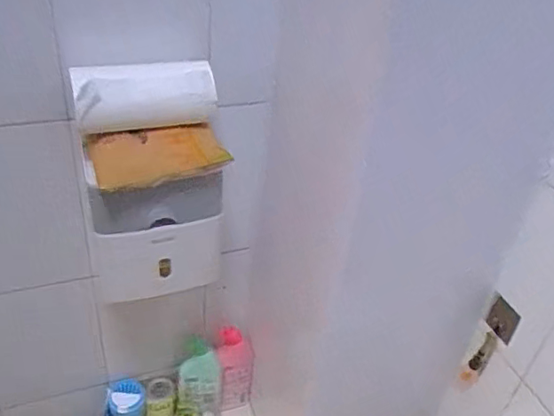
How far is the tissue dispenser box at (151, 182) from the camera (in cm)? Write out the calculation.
Endpoints: (145, 63), (170, 293)
True span: about 33.2 cm
Apparent span = sqrt((170 - 145)^2 + (293 - 63)^2) = 231 px
Focal length: about 550 px
Depth = focal length * true span / apparent span = 550 * 33.2 / 231 = 79.0 cm
